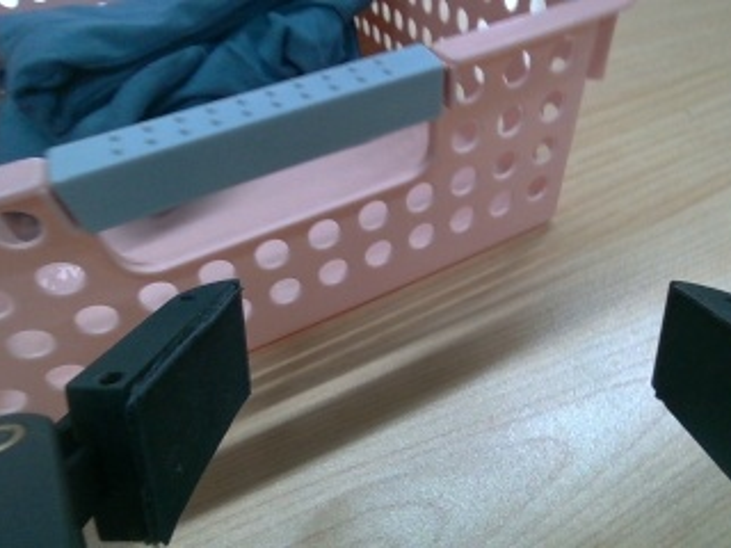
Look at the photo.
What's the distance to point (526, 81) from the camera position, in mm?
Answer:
130mm
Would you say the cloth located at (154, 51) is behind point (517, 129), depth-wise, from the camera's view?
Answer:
Yes
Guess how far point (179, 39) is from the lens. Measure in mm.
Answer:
207mm
